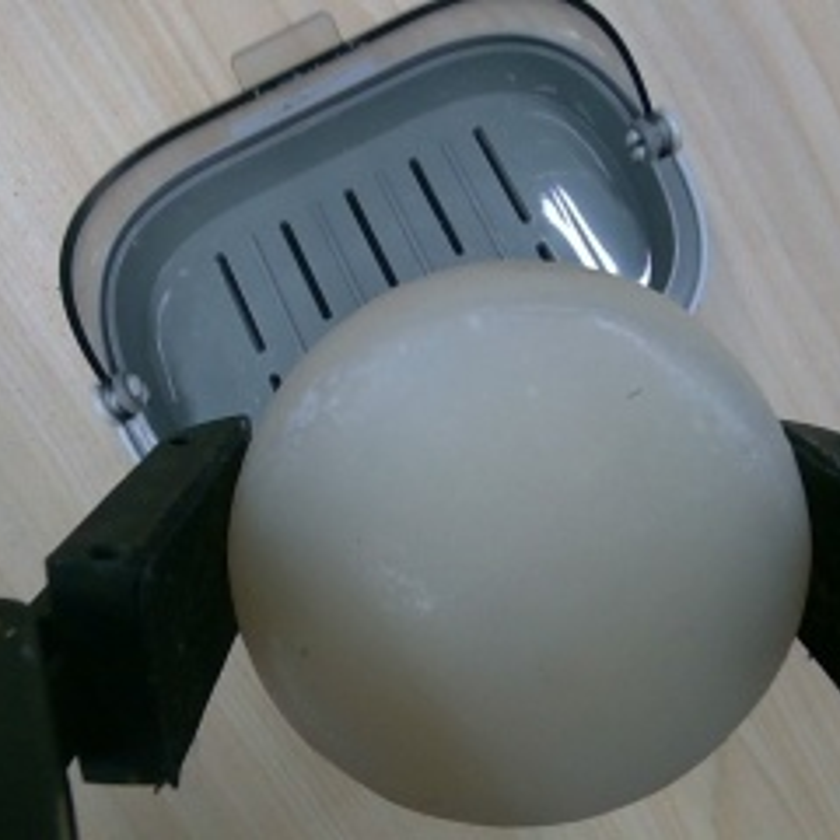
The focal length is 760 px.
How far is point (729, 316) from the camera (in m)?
0.212
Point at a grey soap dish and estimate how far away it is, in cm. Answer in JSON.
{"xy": [453, 145], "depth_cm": 17.2}
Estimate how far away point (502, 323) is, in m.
0.075
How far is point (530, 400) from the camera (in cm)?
7.4
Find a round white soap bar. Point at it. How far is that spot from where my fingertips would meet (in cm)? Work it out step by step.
Where the fingertips would meet: at (500, 463), depth ≈ 11.2 cm
Round white soap bar: at (519, 544), depth ≈ 7.6 cm
Ahead = object depth - fingertip depth = 7.6 - 11.2 = -3.6 cm
Right of the fingertips ≈ -0.1 cm
Down from the fingertips ≈ 0.6 cm
Total distance = √(ahead² + right² + down²) = √((-3.6)² + (-0.1)² + 0.6²) = 3.7 cm
